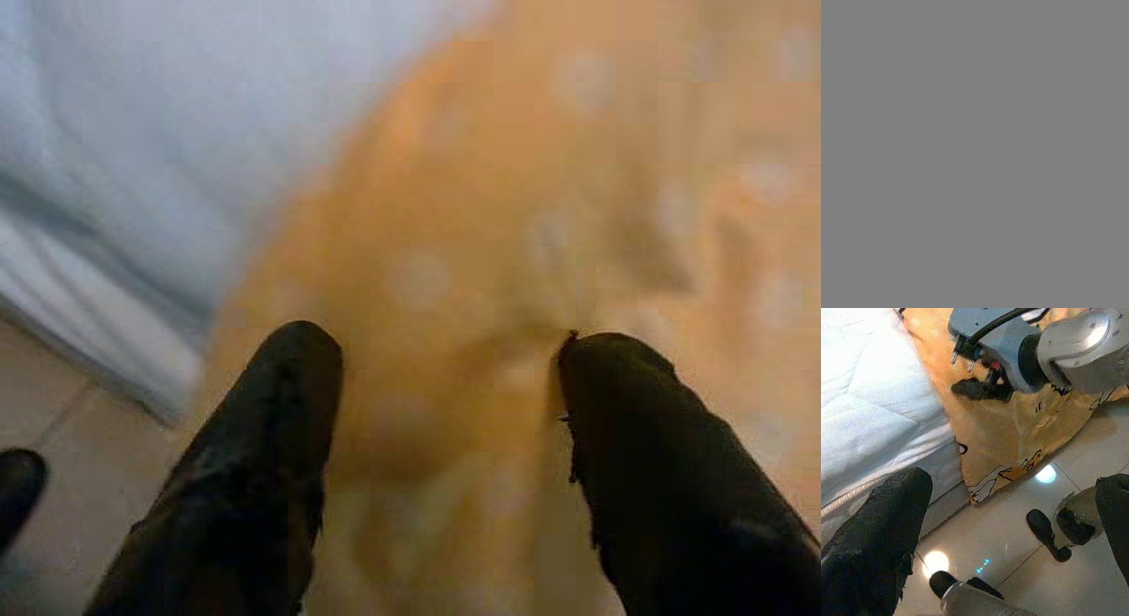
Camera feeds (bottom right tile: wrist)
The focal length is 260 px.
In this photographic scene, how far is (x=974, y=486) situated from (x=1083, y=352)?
423 millimetres

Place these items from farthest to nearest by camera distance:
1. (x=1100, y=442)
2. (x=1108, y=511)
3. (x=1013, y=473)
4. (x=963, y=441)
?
(x=1100, y=442), (x=1013, y=473), (x=963, y=441), (x=1108, y=511)

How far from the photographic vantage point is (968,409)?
0.357m

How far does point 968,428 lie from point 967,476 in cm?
16.3

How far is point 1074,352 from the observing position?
0.195 meters

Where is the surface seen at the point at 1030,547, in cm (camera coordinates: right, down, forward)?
(17.2, 26.3, 78.9)

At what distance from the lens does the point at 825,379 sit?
30.3 cm

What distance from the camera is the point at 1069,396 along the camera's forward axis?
53.2 centimetres

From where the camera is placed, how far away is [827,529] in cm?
36.1

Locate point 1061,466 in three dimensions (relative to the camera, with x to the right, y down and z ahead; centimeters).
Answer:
(29.4, 1.5, 86.7)

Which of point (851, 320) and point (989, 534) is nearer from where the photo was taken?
point (851, 320)

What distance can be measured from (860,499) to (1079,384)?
0.306m

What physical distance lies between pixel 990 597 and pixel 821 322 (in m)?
0.406

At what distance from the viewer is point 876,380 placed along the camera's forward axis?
0.312 metres

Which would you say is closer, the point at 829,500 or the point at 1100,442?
the point at 829,500

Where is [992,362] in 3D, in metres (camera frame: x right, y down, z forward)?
(0.018, -0.104, 0.273)

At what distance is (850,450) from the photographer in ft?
1.005

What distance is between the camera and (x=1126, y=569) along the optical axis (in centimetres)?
7.6

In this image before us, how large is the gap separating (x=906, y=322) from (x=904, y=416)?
11.2 cm

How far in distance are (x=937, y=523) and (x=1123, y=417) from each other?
0.771 metres

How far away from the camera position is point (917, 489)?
0.291 ft

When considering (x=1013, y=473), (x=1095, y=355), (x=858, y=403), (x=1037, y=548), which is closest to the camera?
(x=1095, y=355)
